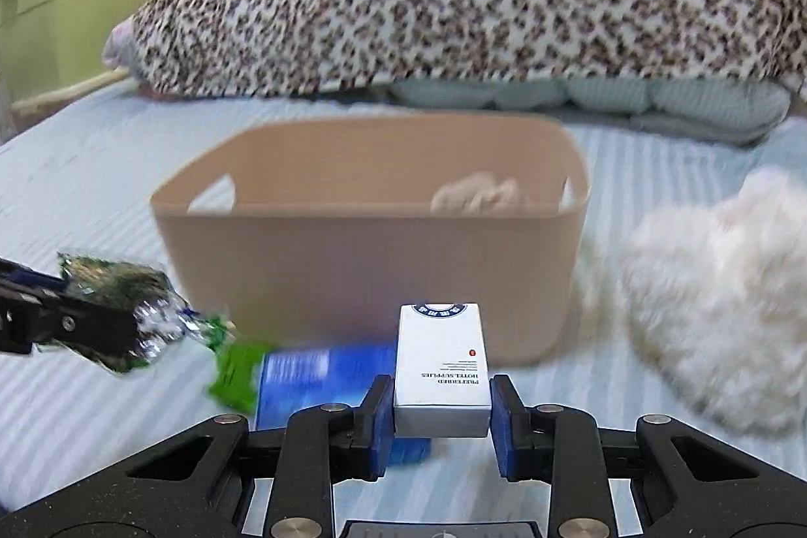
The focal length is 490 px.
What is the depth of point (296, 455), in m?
0.077
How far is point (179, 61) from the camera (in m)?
0.854
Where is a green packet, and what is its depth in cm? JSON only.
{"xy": [237, 373], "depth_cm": 28.9}
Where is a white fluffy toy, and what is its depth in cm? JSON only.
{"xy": [740, 301], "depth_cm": 24.6}
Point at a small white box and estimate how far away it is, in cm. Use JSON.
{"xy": [443, 373], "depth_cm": 12.7}
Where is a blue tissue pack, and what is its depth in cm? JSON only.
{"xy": [328, 373], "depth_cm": 26.3}
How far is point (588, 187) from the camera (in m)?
0.277
